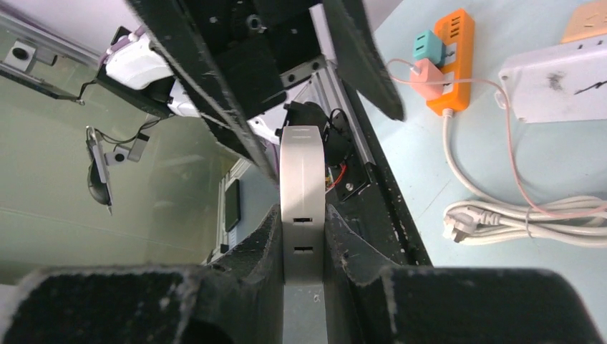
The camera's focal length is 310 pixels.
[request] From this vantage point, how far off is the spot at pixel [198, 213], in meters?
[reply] ~1.793 meters
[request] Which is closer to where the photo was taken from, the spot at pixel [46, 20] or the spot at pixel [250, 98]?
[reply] The spot at pixel [250, 98]
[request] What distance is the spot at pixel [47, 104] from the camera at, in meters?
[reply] ~1.319 meters
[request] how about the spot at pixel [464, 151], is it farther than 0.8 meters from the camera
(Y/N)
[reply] N
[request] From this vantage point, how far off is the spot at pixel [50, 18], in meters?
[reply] ~0.637 meters
